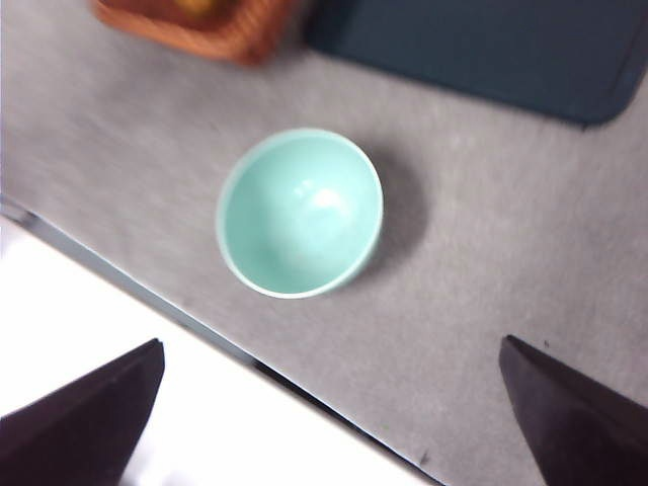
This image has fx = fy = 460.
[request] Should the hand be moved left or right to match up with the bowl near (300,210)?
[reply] Left.
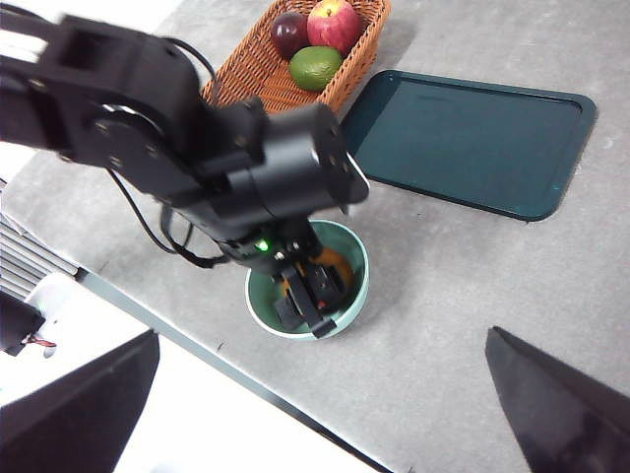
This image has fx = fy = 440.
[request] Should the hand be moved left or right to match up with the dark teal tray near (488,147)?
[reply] Right.
